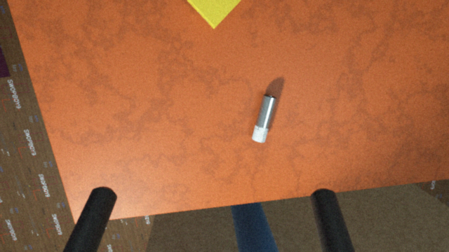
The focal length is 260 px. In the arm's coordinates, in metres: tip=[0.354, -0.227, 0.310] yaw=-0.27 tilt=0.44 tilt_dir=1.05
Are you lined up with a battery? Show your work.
Battery: pixel (264, 118)
Going straight down, the gripper lands at: (204, 90)
Offset right in the image ≈ 0.086 m
Offset up in the image ≈ -0.041 m
Image right, in the arm's axes = (cos(yaw), sin(yaw)) = (cos(-0.27), sin(-0.27)) = (0.964, -0.267)
Image up, in the arm's axes = (-sin(yaw), cos(yaw)) = (0.267, 0.964)
Move = offset right * image right + offset up * image up = 0.086 * (0.964, -0.267) + (-0.041) * (0.267, 0.964) = (0.072, -0.062) m
Goal = tip + move = (0.354, -0.227) + (0.072, -0.062) = (0.426, -0.289) m
Distance to move = sqrt(0.072^2 + (-0.062)^2) = 0.095 m
Lined up (within 0.02 m)? 0.095 >= 0.02, so no
